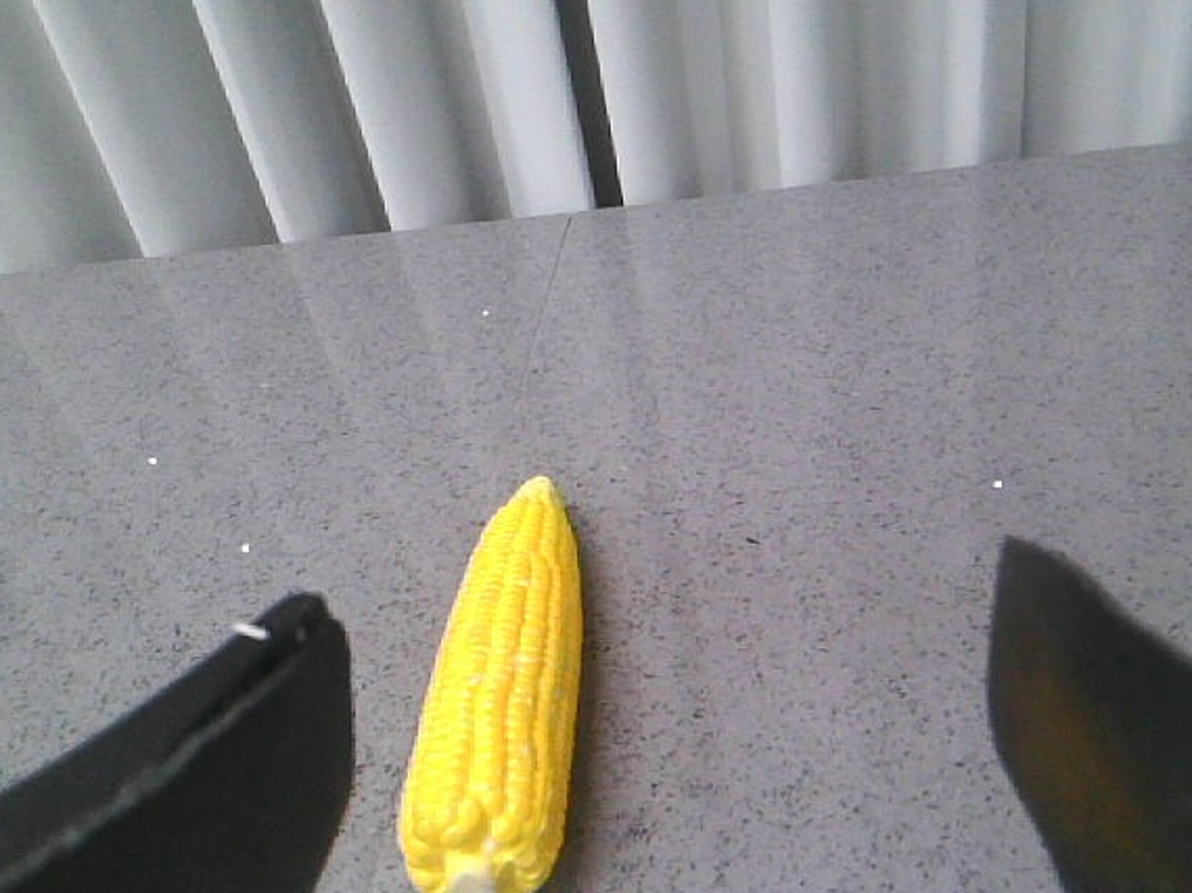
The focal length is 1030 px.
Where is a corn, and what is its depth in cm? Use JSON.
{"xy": [488, 776], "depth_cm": 29.3}
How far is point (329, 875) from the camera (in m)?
0.331
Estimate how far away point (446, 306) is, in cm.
64.9
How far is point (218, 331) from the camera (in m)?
0.665
